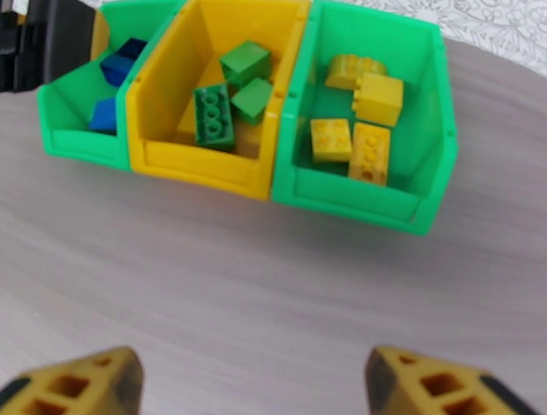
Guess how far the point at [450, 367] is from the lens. 2.8in
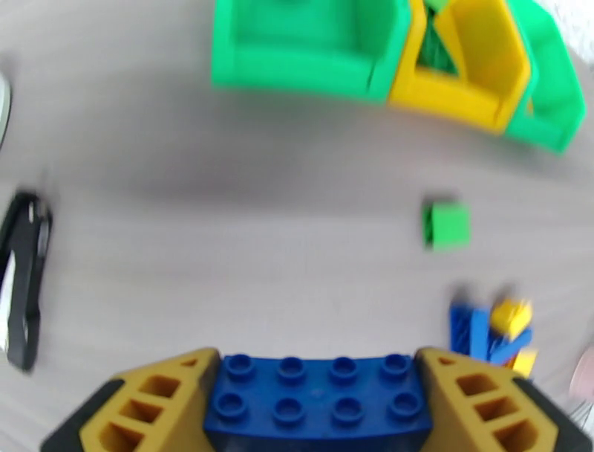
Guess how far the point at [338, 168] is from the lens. 8.8in
